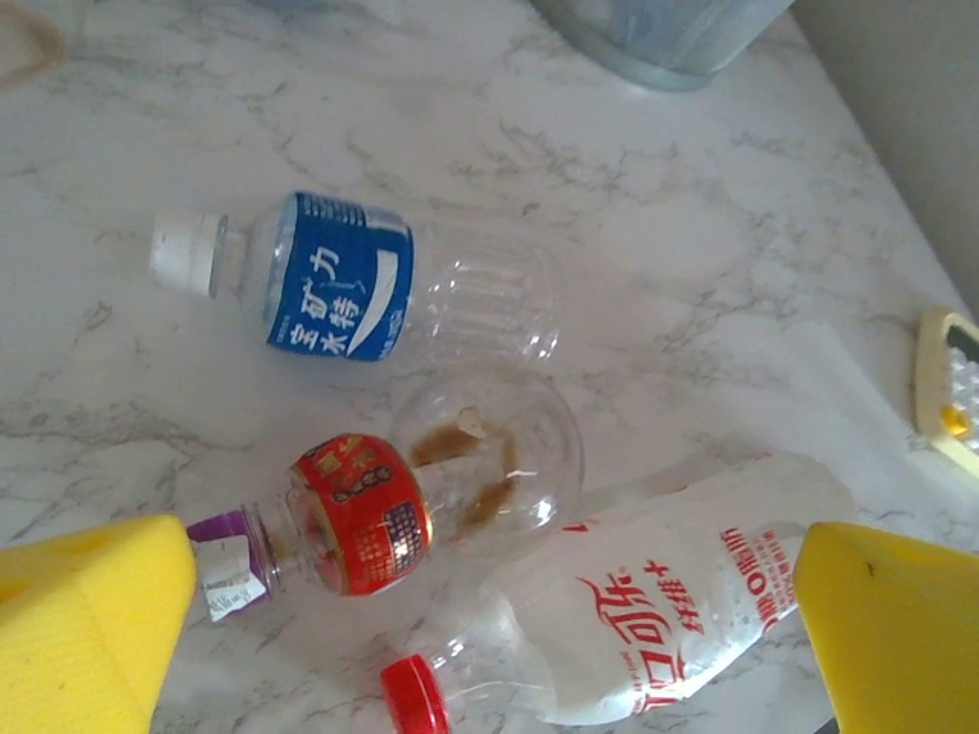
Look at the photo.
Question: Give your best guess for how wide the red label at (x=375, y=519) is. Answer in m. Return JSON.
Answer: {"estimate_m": 0.033}

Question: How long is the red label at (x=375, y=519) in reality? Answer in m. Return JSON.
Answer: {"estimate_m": 0.054}

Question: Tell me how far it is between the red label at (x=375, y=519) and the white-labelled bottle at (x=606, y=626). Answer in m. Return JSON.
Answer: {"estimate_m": 0.103}

